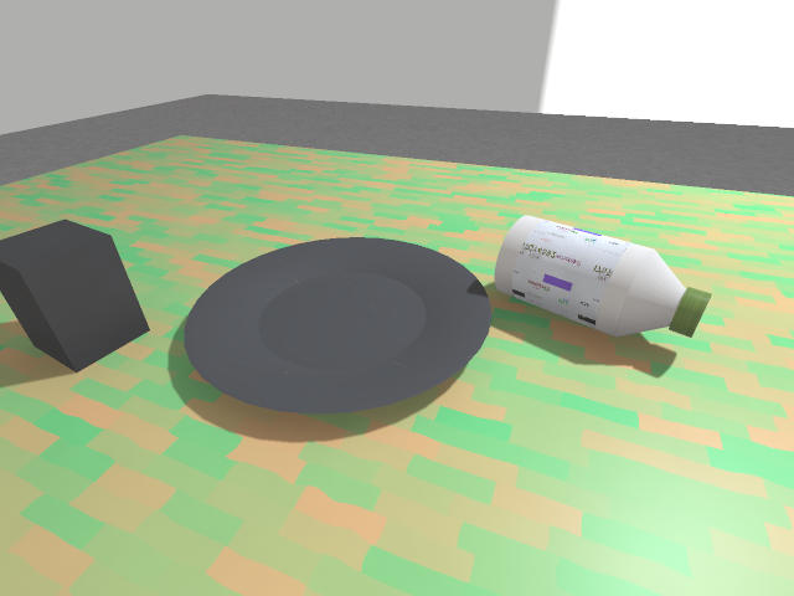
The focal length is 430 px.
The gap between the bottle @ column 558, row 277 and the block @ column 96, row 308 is 25.8 cm.
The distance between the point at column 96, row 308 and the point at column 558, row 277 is 30.6 cm.
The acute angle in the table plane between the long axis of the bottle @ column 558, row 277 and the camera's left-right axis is 41°.
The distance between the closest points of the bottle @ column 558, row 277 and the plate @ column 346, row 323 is 0.9 cm.
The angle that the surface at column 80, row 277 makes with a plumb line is 0°.
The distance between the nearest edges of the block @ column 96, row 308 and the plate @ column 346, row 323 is 3.3 cm.
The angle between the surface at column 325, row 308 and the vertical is 90°.
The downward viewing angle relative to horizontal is 33°.
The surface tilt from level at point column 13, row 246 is 0°.
